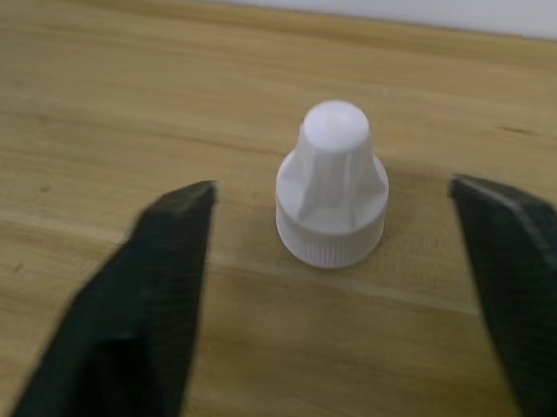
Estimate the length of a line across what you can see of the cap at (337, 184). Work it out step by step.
Physical size ≈ 2.4 cm
Endpoints: (276, 184), (388, 184)
Size in the image = 388 - 276 = 112 px
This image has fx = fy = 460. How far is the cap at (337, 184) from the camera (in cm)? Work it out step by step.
Distance = focal length × physical size / size in the image = 460 × 2.4 / 112 = 9.9 cm
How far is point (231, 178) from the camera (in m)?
0.123
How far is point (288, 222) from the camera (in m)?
0.101
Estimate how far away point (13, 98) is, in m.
0.143
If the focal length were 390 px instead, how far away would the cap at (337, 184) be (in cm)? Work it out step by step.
Distance = focal length × physical size / size in the image = 390 × 2.4 / 112 = 8.4 cm
